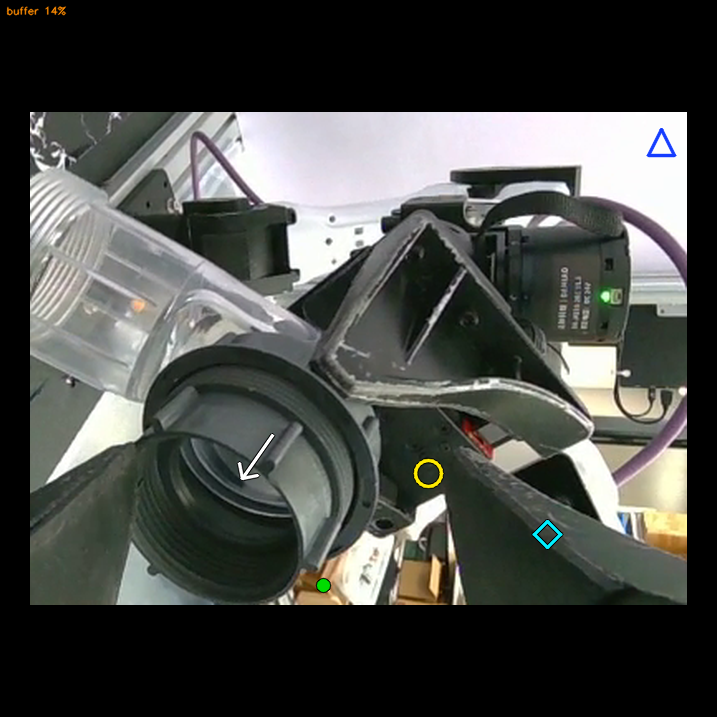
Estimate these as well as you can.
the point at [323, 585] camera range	2557 millimeters
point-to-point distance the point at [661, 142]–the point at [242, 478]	702 millimeters
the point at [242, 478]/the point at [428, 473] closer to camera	the point at [242, 478]
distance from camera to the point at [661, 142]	723 millimeters
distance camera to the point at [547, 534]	92 millimeters
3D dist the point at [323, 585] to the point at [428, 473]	2448 millimeters
